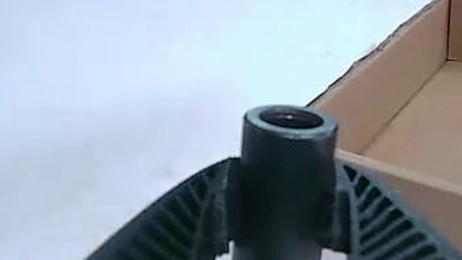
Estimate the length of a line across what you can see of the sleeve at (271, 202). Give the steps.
True size ≈ 2.1 cm
Edge pixels: (225, 201), (334, 205)
Size in the image = √((334 − 225)² + (205 − 201)²) = 109 px
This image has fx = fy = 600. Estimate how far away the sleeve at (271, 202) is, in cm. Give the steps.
Distance = focal length × true size ÷ size in the image = 600 × 2.1 ÷ 109 = 11.6 cm
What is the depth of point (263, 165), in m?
0.113
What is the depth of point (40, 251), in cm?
24.6
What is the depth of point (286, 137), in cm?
11.0
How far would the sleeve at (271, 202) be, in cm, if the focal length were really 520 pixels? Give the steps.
Distance = focal length × true size ÷ size in the image = 520 × 2.1 ÷ 109 = 10.0 cm
